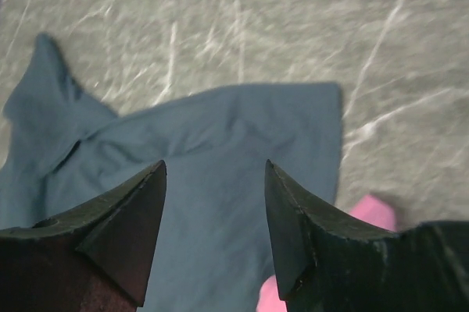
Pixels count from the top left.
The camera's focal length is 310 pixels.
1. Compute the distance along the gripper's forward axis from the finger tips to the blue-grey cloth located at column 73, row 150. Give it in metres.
0.219
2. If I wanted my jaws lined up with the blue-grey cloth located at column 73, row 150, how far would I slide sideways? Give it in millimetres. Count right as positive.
-248
